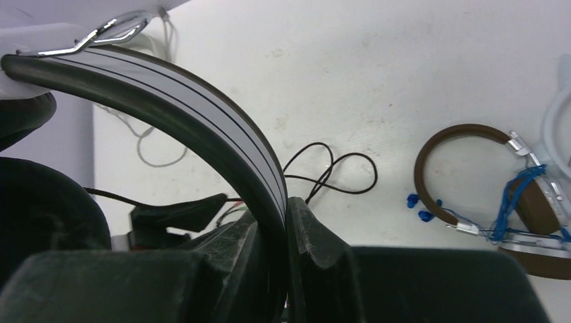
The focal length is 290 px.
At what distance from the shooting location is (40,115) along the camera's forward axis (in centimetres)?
12.0

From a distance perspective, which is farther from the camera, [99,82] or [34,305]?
[99,82]

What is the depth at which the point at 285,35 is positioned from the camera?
1.924 feet

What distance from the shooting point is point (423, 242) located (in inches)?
17.89

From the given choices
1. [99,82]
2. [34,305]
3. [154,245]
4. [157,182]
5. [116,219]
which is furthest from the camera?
[116,219]

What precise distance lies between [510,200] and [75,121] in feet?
3.283

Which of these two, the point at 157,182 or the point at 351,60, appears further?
the point at 157,182

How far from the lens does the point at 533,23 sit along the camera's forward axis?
415 mm

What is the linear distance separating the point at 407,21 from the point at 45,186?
53.6 cm

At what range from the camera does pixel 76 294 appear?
0.099 ft

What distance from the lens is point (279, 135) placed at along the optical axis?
0.576 m

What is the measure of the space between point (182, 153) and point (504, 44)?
2.084 feet

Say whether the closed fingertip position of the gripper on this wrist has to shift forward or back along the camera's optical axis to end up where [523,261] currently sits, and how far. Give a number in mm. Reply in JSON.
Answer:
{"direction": "forward", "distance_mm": 197}

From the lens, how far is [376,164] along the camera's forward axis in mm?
494

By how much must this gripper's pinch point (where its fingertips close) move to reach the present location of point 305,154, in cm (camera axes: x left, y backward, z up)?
(-4.4, -40.0, 3.1)

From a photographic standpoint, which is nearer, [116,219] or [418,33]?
[418,33]

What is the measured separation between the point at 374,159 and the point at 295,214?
1.375 feet

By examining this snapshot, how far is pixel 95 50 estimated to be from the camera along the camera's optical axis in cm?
9.2

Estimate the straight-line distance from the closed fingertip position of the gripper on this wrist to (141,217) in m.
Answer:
0.290

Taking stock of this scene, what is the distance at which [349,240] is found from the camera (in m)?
0.504

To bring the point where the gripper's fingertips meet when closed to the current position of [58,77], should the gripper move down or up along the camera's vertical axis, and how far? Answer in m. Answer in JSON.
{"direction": "up", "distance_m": 0.040}

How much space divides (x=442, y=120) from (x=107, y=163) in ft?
2.653

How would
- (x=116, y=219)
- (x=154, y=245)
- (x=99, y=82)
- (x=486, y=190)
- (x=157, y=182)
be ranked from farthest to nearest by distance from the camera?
(x=116, y=219)
(x=157, y=182)
(x=486, y=190)
(x=154, y=245)
(x=99, y=82)

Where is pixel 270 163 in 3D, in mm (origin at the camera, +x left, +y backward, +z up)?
(5, -110, -1)

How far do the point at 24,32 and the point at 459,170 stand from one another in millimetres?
497

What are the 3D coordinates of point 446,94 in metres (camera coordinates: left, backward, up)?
(-0.256, -0.456, 0.105)

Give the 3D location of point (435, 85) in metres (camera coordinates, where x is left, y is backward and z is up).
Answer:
(-0.243, -0.464, 0.121)
